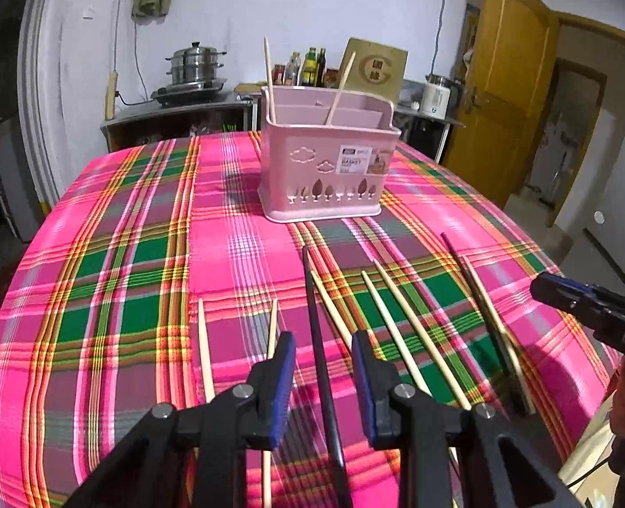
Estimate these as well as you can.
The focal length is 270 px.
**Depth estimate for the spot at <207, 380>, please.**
Its depth is about 0.153 m.

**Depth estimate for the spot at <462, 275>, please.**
Its depth is about 0.258 m.

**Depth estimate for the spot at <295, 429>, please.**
Its depth is about 0.137 m.

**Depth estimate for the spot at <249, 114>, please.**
Its depth is about 1.056 m.

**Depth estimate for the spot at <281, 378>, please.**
Its depth is about 0.086 m.

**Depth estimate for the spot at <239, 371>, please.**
Its depth is about 0.163 m.

